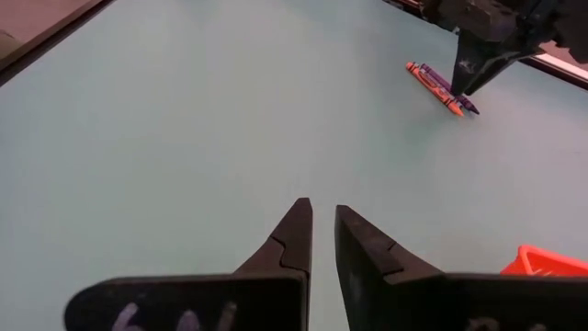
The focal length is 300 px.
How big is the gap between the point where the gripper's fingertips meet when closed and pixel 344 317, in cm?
9.2

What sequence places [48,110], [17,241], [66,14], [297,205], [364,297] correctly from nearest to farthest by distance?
[364,297] → [297,205] → [17,241] → [48,110] → [66,14]

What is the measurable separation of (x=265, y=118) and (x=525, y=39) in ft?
0.720

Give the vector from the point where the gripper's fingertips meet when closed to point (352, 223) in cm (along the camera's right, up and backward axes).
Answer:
(0.5, 0.2, 2.3)

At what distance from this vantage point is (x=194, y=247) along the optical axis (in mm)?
166

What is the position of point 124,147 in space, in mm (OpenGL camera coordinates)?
(-110, 13, -187)

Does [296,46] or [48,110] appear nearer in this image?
[48,110]

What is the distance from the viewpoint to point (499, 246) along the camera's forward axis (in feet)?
0.777

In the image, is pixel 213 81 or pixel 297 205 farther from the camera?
pixel 213 81

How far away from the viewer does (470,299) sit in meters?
0.038

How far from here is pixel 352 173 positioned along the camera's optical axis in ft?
0.765

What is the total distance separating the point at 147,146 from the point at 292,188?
0.099 metres

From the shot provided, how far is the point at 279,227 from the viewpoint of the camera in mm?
82

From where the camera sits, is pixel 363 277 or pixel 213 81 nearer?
pixel 363 277

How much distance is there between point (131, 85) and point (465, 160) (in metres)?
0.297

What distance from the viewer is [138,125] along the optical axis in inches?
7.82

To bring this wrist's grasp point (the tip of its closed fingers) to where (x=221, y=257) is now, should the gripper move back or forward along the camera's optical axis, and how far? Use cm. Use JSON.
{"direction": "forward", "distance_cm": 5.8}

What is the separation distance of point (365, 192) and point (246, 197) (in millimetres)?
90

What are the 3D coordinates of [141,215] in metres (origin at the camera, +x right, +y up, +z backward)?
(-0.089, -0.027, -0.166)

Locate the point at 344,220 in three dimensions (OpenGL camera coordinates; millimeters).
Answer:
(14, -16, -89)

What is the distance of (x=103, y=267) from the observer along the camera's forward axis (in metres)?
0.147

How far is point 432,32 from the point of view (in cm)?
43.7

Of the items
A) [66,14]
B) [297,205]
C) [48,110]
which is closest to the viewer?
[297,205]

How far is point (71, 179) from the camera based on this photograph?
0.543ft

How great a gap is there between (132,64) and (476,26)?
10.50 inches

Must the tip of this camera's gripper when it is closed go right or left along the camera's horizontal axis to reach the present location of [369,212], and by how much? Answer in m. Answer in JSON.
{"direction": "right", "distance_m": 0.041}

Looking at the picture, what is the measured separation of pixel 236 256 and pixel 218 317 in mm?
139
